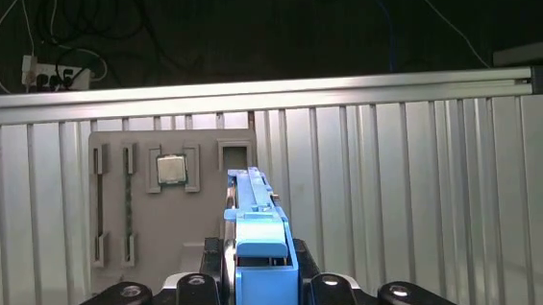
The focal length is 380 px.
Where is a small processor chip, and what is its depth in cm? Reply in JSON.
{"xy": [172, 171], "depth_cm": 46.1}
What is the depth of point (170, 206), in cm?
47.1
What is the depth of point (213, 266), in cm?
12.4
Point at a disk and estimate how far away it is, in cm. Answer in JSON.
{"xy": [252, 201], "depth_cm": 17.0}
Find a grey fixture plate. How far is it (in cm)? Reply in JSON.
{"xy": [135, 201], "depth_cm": 46.9}
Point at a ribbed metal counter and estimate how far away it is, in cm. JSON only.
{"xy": [408, 187], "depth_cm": 49.5}
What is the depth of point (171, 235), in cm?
47.2
